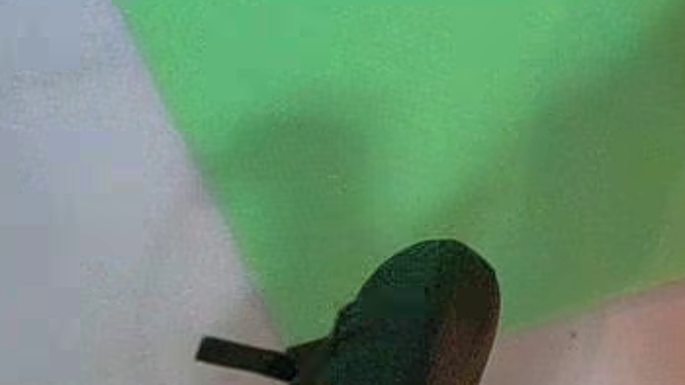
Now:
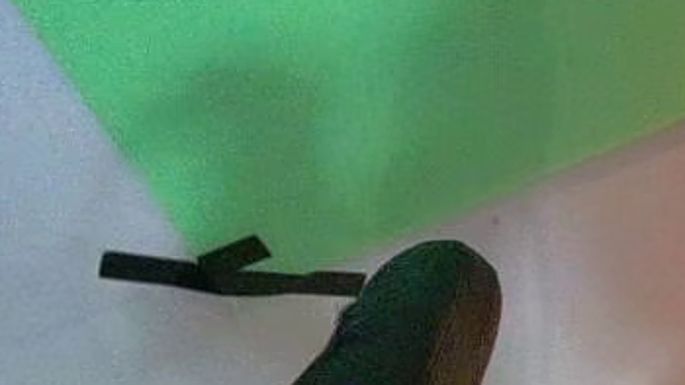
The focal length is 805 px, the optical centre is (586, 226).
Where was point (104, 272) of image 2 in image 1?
[201, 356]
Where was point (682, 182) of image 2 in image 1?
out of view
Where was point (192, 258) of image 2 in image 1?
[283, 349]
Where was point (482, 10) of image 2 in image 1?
[586, 141]
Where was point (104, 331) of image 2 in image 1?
out of view
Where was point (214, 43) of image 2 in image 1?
[338, 156]
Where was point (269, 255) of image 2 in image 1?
hidden
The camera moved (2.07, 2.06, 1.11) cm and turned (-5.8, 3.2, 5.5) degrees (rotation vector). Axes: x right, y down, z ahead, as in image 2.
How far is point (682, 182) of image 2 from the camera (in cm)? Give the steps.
In image 1: out of view, so can't triangulate
Estimated depth: about 49.9 cm
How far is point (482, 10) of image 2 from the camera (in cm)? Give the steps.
In image 1: (586, 141)
Lens distortion: small
Corrected for the turn = (586, 141) rotated by (5.8, -3.2, -5.5) degrees = (528, 60)
Parallax in y = 60 - 10 = 50 px
Pixels from centre = 60 - 226 = -166 px
Depth = (focal length * move down - pixels from centre * move ahead) / parallax = (805 * 2.06 - (-166) * 1.11) / 50 = (1658.3 - (-184.26)) / 50 = 1842.56 / 50 = 36.9 cm
